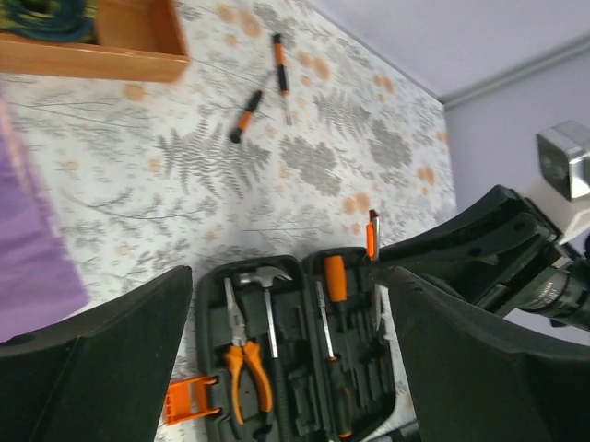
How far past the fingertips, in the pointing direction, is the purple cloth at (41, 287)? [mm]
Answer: 53mm
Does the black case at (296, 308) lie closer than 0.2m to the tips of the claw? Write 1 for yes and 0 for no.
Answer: 0
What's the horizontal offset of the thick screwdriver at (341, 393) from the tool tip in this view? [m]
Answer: right by 0.061m
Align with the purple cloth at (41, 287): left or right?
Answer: left
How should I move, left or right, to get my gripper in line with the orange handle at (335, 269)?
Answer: right
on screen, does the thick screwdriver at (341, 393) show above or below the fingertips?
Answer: below
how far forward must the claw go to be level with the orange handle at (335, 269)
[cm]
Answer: 19.0cm
